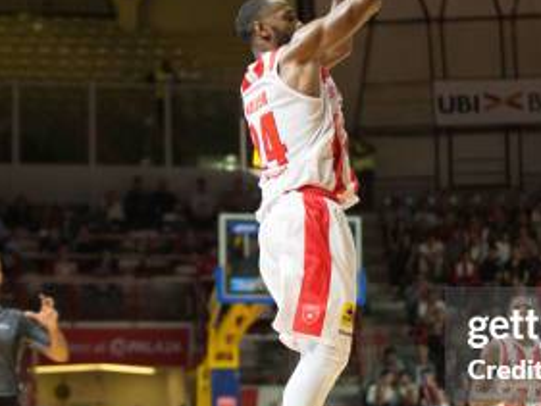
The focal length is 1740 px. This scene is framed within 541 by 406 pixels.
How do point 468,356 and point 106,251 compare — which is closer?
point 468,356

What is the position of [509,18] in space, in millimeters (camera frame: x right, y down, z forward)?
(4883, -3783, 35422)

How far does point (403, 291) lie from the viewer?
32.3 meters

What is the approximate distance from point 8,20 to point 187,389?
10.6m

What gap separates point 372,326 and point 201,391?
644 cm

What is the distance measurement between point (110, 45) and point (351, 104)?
21.3ft

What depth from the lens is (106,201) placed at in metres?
34.8

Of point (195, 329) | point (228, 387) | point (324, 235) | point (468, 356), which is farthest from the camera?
point (195, 329)

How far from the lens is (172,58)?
1552 inches

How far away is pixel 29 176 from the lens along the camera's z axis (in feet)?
119

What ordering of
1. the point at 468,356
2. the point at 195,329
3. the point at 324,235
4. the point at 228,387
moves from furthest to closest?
the point at 195,329 → the point at 468,356 → the point at 228,387 → the point at 324,235

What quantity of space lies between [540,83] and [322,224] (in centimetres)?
2779

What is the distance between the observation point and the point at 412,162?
36.3 metres

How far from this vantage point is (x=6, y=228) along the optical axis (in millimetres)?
33409

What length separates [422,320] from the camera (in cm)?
2981

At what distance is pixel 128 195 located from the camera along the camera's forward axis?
34545 millimetres

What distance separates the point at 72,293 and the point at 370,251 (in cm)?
664

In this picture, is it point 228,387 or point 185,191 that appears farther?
point 185,191

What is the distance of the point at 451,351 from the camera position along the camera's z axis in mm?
27971

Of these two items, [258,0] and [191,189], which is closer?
[258,0]

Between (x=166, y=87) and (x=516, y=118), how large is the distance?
25.1 feet

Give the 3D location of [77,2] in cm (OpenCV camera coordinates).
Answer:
(-444, -463, 4039)

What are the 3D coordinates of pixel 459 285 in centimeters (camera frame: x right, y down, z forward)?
(338, 149, 3107)
